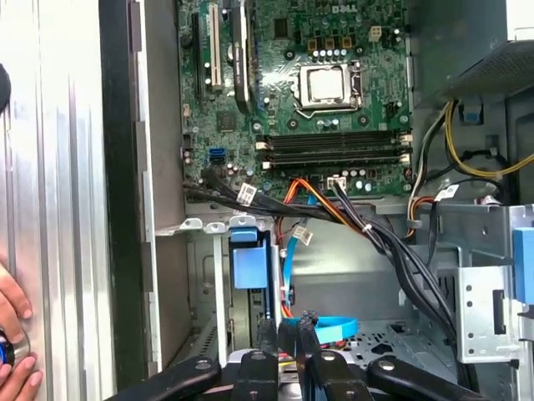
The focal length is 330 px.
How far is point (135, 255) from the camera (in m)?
0.20
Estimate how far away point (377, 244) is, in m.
0.29
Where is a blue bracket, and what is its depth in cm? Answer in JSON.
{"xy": [523, 236], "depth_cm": 19.7}
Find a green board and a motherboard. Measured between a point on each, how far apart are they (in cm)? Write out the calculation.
Green board: at (301, 27), depth ≈ 35.4 cm
Motherboard: at (294, 85), depth ≈ 35.2 cm
Gap in the image plane ≈ 6.5 cm
Depth gap = 35.4 − 35.2 = 0.2 cm
Distance = √(gap in the image plane² + depth gap²) = √(6.5² + 0.2²) = 6.5 cm
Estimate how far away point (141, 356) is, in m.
0.20
